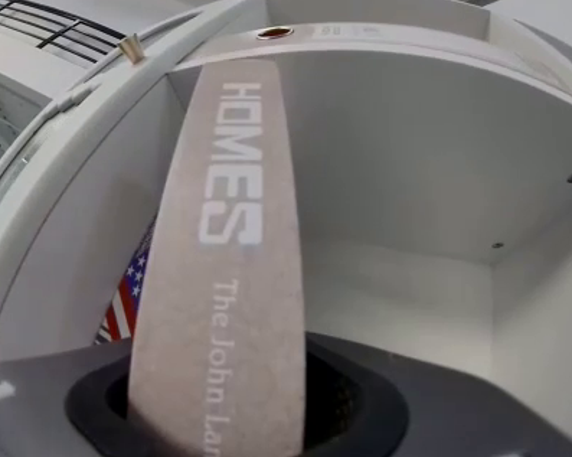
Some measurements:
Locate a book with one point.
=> <224, 251>
